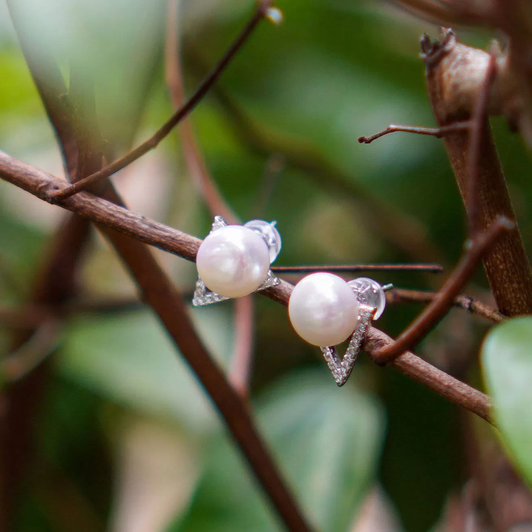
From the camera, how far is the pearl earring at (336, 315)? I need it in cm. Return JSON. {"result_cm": 9.0}
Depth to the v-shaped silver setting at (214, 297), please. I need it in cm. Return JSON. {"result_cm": 9.7}
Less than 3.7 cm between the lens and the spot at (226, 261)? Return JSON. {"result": false}
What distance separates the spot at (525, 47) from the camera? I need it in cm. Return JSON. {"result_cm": 8.7}
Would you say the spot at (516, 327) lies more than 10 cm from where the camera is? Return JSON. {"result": false}
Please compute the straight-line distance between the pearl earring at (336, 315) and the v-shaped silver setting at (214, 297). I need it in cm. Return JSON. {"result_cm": 1.5}
